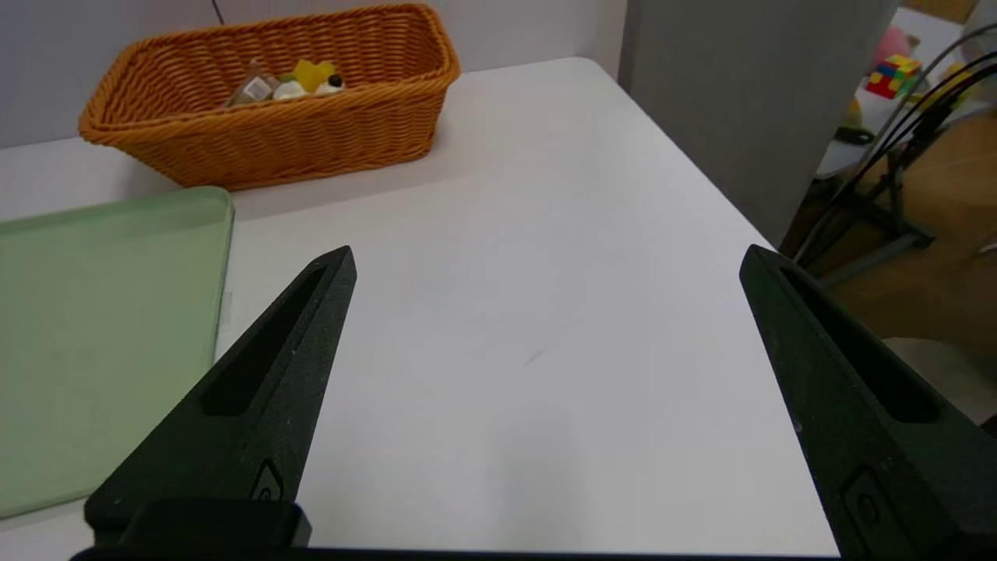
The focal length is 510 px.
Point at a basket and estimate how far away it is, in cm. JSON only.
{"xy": [268, 142], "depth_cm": 40.6}
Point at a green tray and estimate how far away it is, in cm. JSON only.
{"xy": [112, 267], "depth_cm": 38.1}
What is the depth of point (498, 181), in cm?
44.1
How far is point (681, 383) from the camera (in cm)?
29.7
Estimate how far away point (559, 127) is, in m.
0.50
